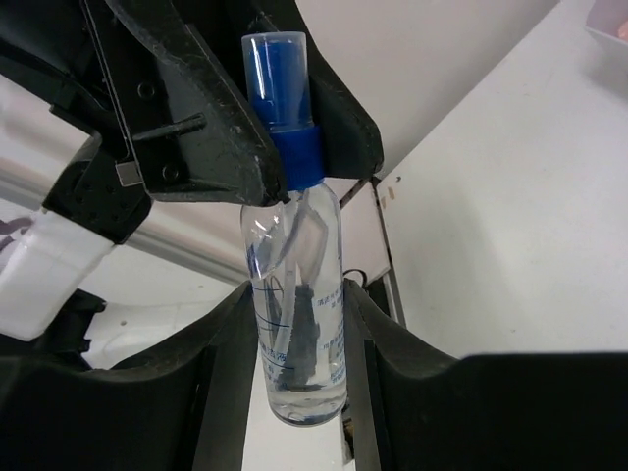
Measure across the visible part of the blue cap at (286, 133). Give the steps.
Real size ~ 3.9 cm
Endpoints: (271, 33), (295, 190)
Size in pixels = sqrt((295 - 271)**2 + (190 - 33)**2) = 159 px
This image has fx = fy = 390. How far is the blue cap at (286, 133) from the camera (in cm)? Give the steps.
Distance = focal length * real size / size in pixels = 390 * 3.9 / 159 = 9.6 cm
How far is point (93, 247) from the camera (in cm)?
28.2
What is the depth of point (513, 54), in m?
0.47
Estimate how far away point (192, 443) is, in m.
0.07
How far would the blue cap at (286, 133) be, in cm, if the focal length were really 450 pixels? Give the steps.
Distance = focal length * real size / size in pixels = 450 * 3.9 / 159 = 11.0 cm
